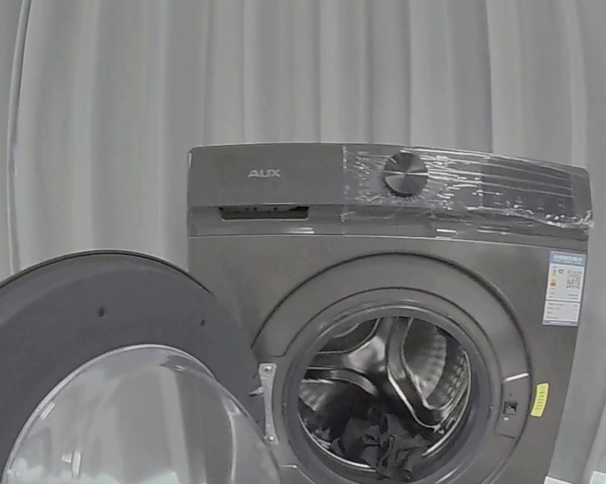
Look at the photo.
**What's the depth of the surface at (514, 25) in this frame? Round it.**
About 0.96 metres.

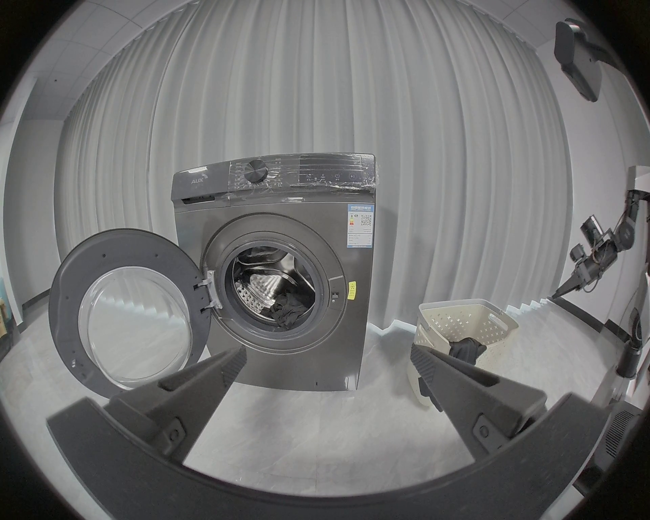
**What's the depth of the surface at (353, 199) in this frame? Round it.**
About 0.42 metres.

